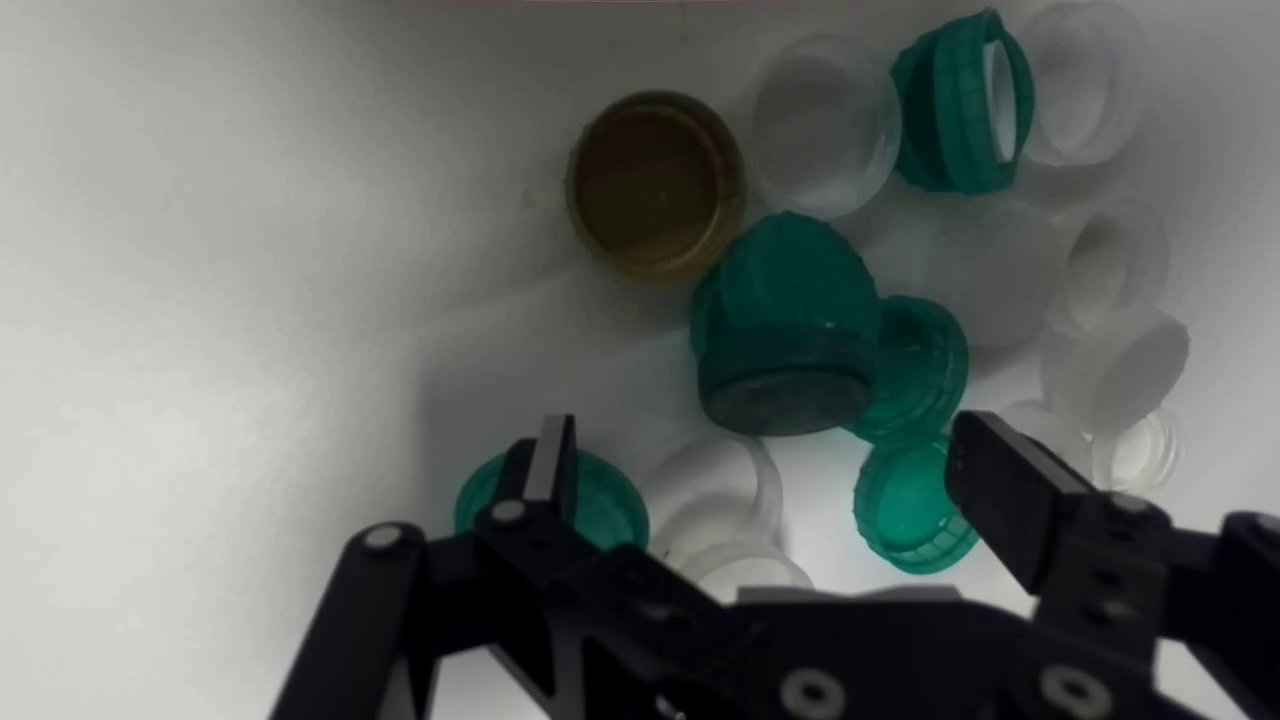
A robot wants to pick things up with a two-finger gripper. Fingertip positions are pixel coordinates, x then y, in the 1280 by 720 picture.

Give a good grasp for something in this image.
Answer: [[650, 400], [864, 240]]

